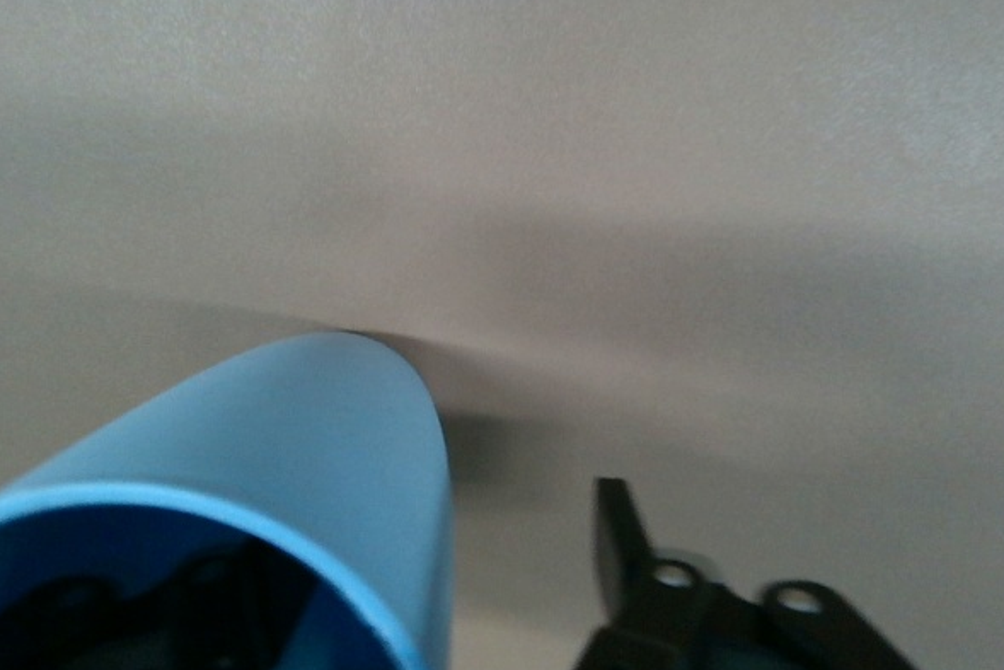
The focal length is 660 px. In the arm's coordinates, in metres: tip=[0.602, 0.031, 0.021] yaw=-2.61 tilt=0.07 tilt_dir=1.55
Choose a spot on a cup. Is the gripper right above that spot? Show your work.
Cup: at (266, 505)
Spot straight below the gripper: (473, 462)
Offset right in the image ≈ -0.015 m
Offset up in the image ≈ 0.045 m, ignoring height (the point only appears below the landing spot because of the viewpoint)
Image right, in the arm's axes = (cos(yaw), sin(yaw)) = (cos(-2.61), sin(-2.61)) = (-0.862, -0.507)
Image up, in the arm's axes = (-sin(yaw), cos(yaw)) = (0.507, -0.862)
Move = offset right × image right + offset up × image up = -0.015 × (-0.862, -0.507) + 0.045 × (0.507, -0.862) = (0.036, -0.031) m
Target = tip + move = (0.602, 0.031) + (0.036, -0.031) = (0.638, 0.000) m
Length of the move = √(0.036² + (-0.031)²) = 0.048 m
Lined up (within 0.02 m)? 0.048 ≥ 0.02, so no
